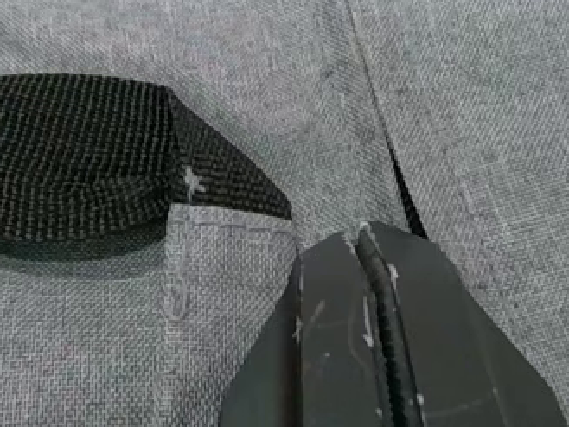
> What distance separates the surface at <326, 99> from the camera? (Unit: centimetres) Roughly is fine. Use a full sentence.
The camera is separated from the surface at <326, 99> by 11 centimetres.
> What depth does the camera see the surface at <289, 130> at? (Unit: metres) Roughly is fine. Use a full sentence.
The camera is separated from the surface at <289, 130> by 0.11 metres.
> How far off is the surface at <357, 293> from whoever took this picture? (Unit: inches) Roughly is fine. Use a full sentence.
The z-distance from the camera to the surface at <357, 293> is 3 inches.
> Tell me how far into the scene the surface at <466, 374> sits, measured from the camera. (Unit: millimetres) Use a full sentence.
The surface at <466, 374> is at a depth of 63 millimetres.
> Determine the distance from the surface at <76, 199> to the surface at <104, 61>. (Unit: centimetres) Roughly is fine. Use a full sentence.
Measured in 3D, the distance from the surface at <76, 199> to the surface at <104, 61> is 3 centimetres.
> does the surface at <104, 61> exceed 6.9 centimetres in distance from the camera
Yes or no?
Yes.
